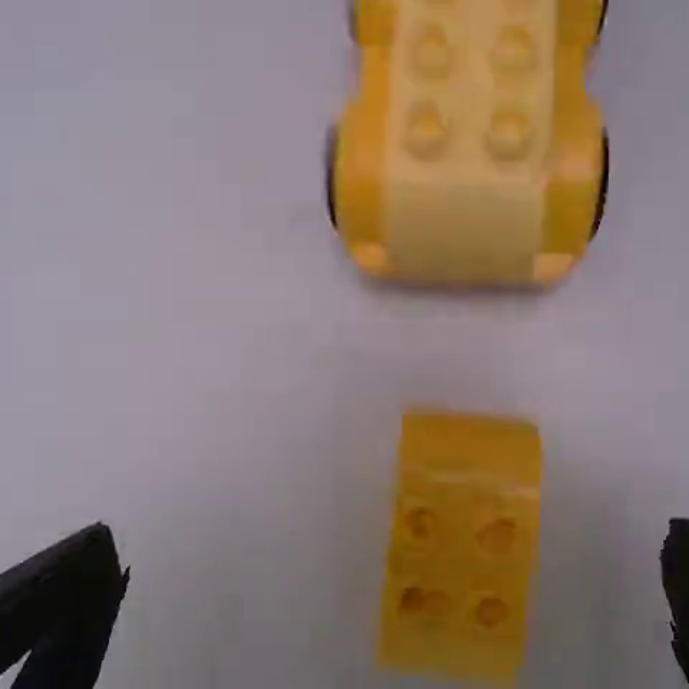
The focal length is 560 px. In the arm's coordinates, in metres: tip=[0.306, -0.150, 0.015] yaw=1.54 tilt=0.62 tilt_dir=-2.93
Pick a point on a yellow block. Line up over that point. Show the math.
Yellow block: at (461, 551)
Where the gripper would land: (413, 528)
Gap right in the picture ≈ 0.009 m
Gap up in the picture ≈ -0.005 m
Picture right, in the arm's axes = (cos(yaw), sin(yaw)) = (cos(1.54), sin(1.54)) = (0.031, 1.000)
Picture up, in the arm's axes = (-sin(yaw), cos(yaw)) = (-1.000, 0.031)
Move = gap right × picture right + gap up × picture up = 0.009 × (0.031, 1.000) + (-0.005) × (-1.000, 0.031) = (0.005, 0.009) m
New position = tip + move = (0.306, -0.150) + (0.005, 0.009) = (0.311, -0.141) m
Distance to move = √(0.005² + 0.009²) = 0.010 m
Lined up already (within 0.02 m)? 0.010 < 0.02, so yes
